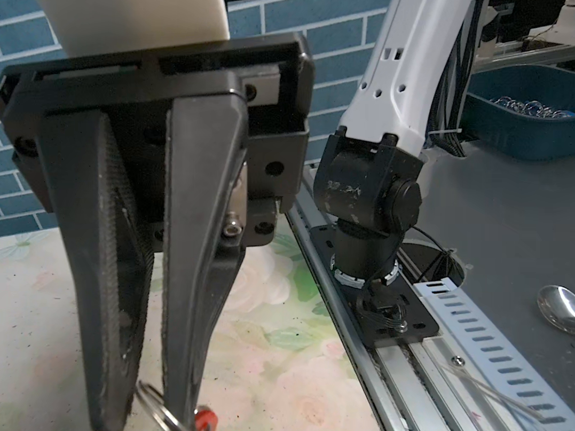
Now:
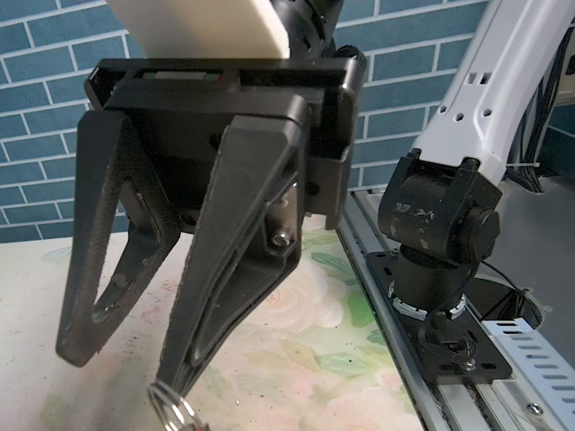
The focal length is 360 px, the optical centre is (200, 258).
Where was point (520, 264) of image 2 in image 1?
[448, 227]
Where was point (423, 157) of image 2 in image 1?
[349, 134]
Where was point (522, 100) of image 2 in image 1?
[434, 73]
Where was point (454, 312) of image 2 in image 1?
[388, 278]
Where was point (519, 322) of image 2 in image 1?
[445, 281]
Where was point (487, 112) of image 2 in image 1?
[402, 87]
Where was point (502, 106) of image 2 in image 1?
[415, 81]
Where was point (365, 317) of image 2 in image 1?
[310, 291]
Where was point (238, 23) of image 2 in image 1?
moved
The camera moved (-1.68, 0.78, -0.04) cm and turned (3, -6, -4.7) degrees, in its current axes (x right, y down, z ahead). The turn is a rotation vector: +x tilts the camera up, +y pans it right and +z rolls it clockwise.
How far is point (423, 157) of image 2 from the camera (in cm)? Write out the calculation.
Same point in image 1: (349, 134)
Lens distortion: small, but non-square pixels can throw off triangulation
Depth by eye ≈ 31.6 cm
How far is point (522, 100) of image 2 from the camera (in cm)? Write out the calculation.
Same point in image 1: (434, 73)
Lens distortion: small, but non-square pixels can throw off triangulation
Depth by eye ≈ 29.2 cm
